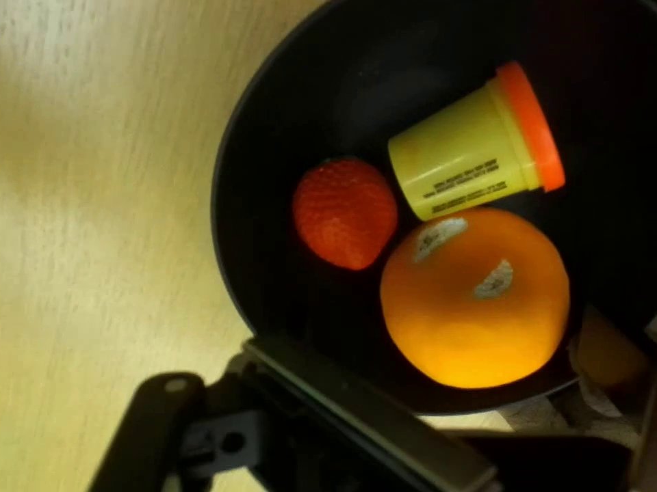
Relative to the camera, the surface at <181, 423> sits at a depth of 9.6 centimeters.
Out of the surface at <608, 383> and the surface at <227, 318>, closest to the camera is the surface at <608, 383>.
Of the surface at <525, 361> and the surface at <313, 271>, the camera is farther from the surface at <313, 271>.
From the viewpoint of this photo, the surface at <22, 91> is 21.4 centimeters away.
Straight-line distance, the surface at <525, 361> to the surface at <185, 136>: 16.7 centimeters.
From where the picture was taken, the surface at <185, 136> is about 22.2 centimeters away.
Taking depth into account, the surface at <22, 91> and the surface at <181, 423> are 18.2 centimeters apart.
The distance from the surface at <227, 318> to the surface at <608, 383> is 18.8 centimeters.
